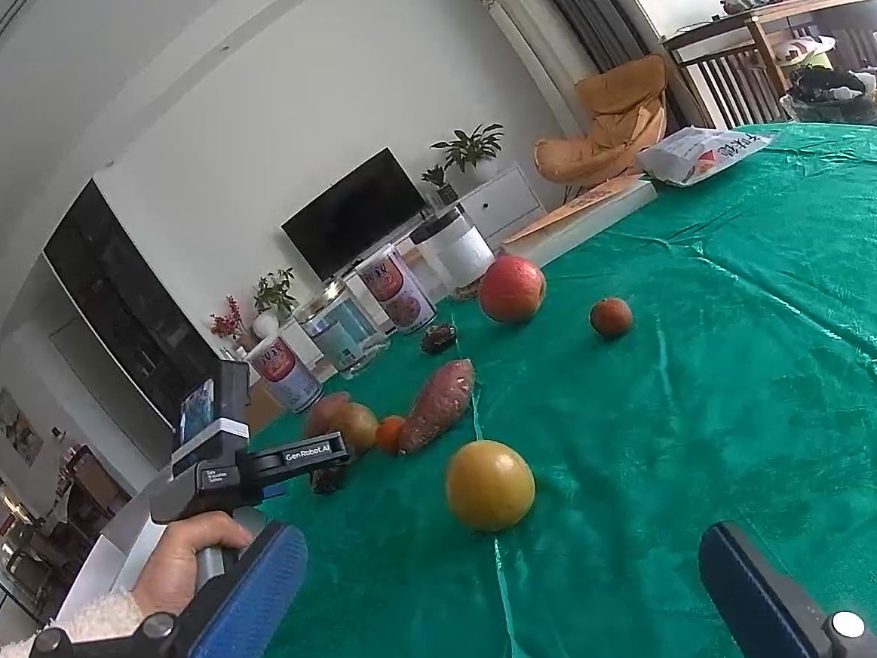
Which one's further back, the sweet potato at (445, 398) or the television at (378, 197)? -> the television
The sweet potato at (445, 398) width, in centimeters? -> ~3.7 cm
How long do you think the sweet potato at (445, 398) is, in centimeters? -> ~9.4 cm
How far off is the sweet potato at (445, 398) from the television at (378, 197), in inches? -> ~110.4 in
